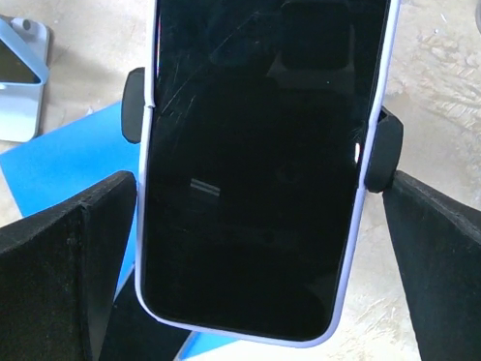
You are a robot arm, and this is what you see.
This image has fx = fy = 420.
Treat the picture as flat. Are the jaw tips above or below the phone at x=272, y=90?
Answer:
Below.
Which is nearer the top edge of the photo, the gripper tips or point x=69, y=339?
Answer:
The gripper tips.
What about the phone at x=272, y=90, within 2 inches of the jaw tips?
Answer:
Yes.
